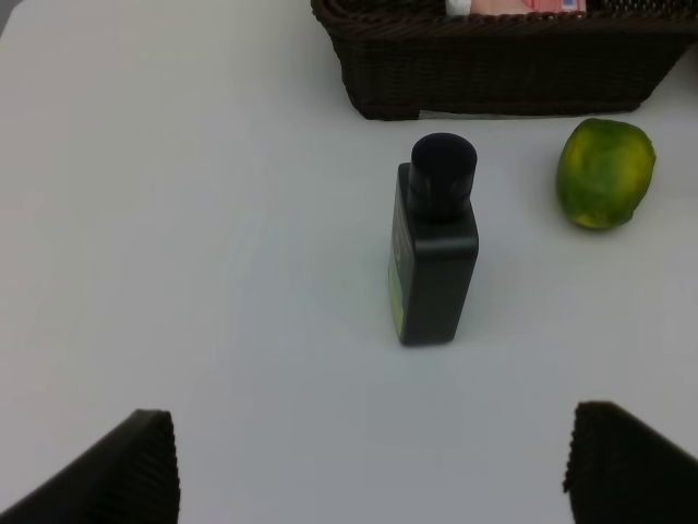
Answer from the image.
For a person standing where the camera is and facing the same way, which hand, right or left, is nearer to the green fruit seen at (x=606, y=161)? right
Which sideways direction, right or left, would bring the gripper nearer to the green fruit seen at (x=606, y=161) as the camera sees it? right
